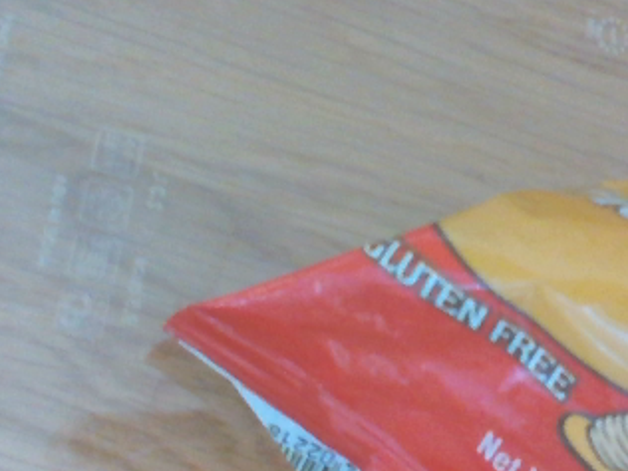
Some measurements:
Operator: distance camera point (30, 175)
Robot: Point (30, 175) appears at a camera distance of 21.6 centimeters.
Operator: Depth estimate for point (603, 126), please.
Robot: Looking through the camera, point (603, 126) is about 24.0 centimeters away.
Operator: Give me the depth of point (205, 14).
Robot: The distance between the camera and point (205, 14) comes out to 22.6 centimeters.
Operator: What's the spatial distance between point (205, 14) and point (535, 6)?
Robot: Point (205, 14) and point (535, 6) sit about 6.6 centimeters from each other.
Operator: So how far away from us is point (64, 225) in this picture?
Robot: Looking through the camera, point (64, 225) is about 21.5 centimeters away.
